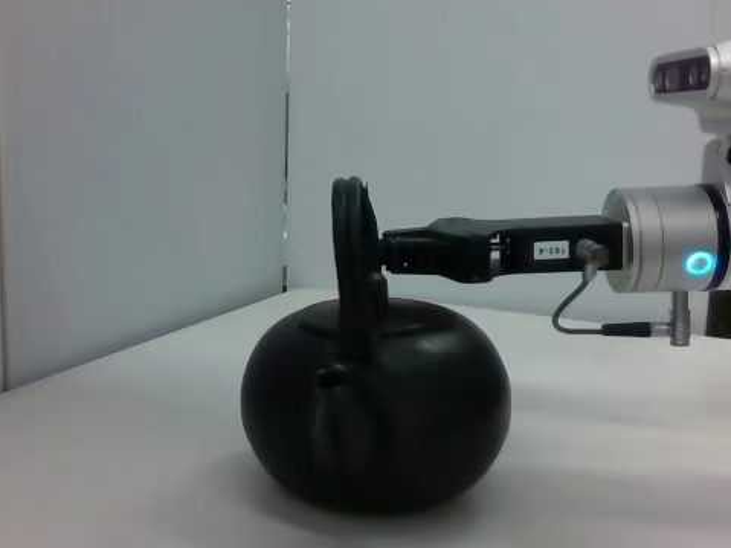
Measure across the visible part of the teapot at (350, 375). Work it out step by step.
Real span ≈ 11.6 cm
Opposite edges: (254, 453), (439, 305)
Span in the image = sqrt((439 - 254)^2 + (453 - 305)^2) = 237 px
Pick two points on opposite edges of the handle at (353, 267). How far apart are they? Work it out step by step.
Real span ≈ 2.0 cm
Opposite edges: (336, 269), (380, 266)
Span in the image = sqrt((380 - 336)^2 + (269 - 266)^2) = 44 px
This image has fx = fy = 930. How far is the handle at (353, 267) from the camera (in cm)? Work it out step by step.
Depth = focal length * real span / span in the image = 930 * 2.0 / 44 = 42.3 cm
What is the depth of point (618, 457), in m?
0.527
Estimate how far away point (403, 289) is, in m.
0.946
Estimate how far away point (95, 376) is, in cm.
68.1
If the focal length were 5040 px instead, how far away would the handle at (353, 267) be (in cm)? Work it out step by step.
Depth = focal length * real span / span in the image = 5040 * 2.0 / 44 = 229.1 cm
